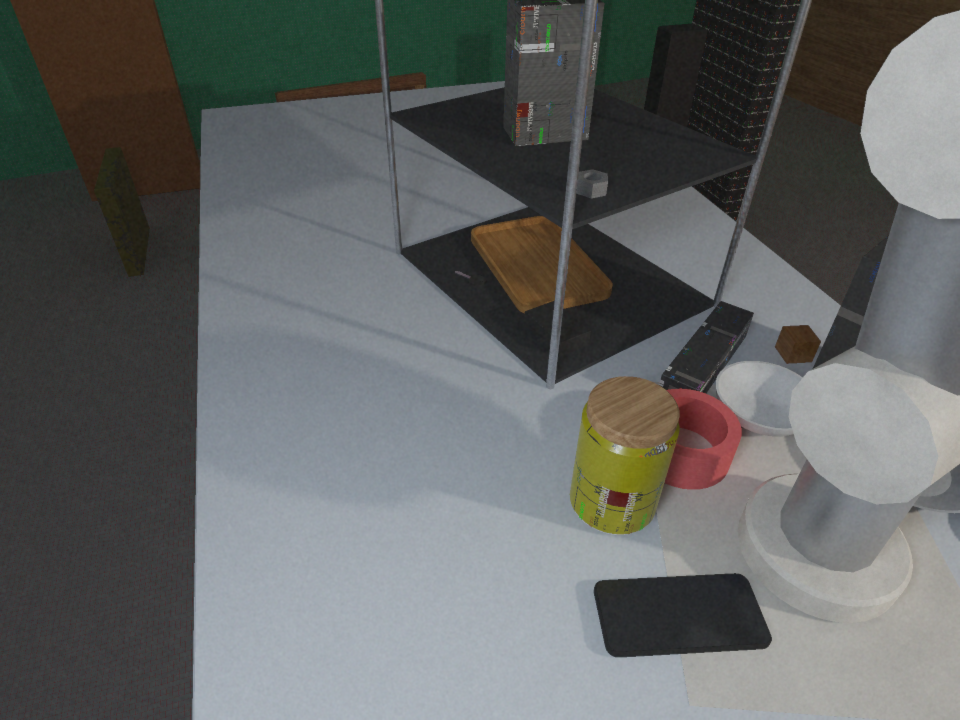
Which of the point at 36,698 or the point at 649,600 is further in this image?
the point at 36,698

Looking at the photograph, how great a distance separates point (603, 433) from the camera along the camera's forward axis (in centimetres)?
56.7

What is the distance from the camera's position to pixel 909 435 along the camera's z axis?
1.444 feet

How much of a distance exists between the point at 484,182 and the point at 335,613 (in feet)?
2.860

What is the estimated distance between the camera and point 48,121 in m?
3.159

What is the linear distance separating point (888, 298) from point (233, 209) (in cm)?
101.9

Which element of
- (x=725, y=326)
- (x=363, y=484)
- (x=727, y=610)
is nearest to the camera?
(x=727, y=610)

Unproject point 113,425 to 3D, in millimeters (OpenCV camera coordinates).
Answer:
(-1101, 197, 1970)

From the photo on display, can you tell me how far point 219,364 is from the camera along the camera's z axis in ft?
2.724

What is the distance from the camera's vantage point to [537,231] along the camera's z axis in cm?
107.7

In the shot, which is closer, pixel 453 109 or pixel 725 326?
pixel 725 326

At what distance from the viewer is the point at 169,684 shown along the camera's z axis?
1.396 metres

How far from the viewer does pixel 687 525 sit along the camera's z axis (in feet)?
2.137

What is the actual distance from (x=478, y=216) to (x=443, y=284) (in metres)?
0.225

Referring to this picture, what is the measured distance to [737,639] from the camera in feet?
1.818

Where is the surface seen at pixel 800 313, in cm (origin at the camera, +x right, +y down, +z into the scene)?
(45.2, -6.6, 92.5)

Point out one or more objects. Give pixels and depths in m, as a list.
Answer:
- bowl (758, 395): 0.790 m
- box (570, 328): 0.846 m

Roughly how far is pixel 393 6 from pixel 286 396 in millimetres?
3374
